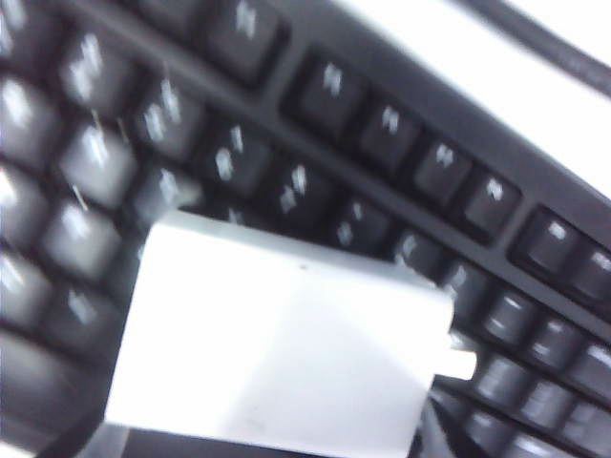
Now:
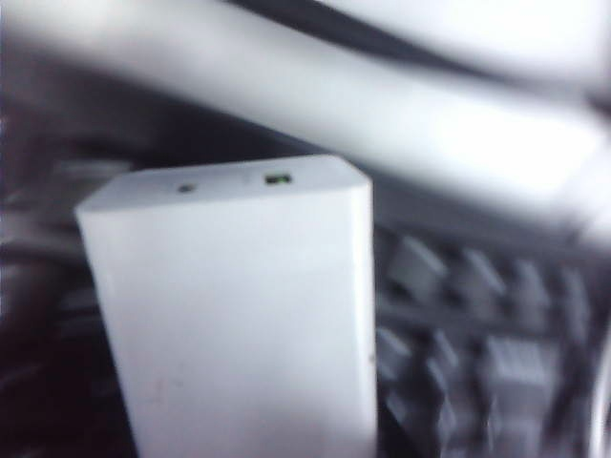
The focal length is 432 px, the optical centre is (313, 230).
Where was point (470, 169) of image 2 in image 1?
[594, 174]
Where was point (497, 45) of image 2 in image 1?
out of view
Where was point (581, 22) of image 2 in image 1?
out of view
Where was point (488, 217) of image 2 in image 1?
out of view
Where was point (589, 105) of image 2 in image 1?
out of view
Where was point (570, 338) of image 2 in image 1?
out of view
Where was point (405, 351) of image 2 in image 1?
[517, 307]
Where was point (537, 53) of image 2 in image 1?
out of view
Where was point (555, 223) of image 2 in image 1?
out of view
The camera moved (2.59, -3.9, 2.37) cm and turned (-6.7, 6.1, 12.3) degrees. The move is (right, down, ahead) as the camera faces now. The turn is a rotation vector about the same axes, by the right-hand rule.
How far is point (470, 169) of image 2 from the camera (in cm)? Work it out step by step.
Match in image 1: (594, 174)
Lens distortion: small
With the camera's turn undone = (594, 174) rotated by (6.7, -6.1, -12.3) degrees = (517, 74)
Shift in y = 74 - 169 = -95 px
Pixels from centre = 74 - 230 = -156 px
Depth = (focal length * move down - pixels from centre * move ahead) / shift = (432 * (-3.9) - (-156) * 2.37) / (-95) = (-1684.8 - (-369.72)) / (-95) = -1315.08 / (-95) = 13.8 cm
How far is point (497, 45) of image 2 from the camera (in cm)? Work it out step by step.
Match in image 1: out of view, so can't triangulate
Estimated depth: about 13.5 cm
